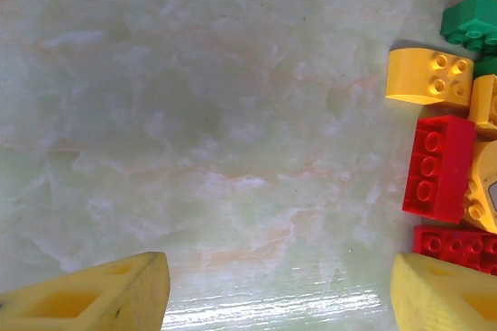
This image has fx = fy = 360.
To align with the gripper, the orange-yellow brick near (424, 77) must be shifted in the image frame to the left.
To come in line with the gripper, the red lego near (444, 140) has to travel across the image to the left.
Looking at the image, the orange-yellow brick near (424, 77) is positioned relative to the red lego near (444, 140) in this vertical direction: up.
